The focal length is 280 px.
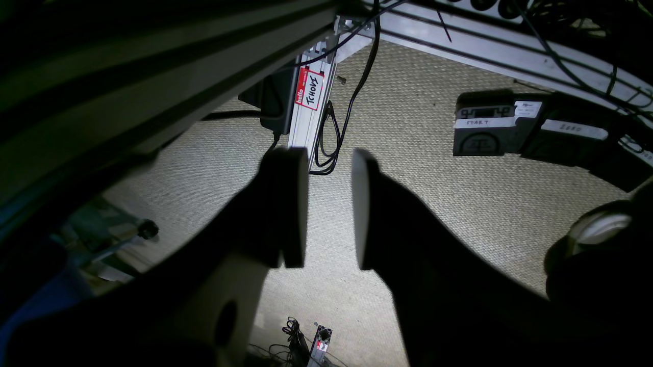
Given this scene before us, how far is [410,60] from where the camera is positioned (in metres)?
0.59
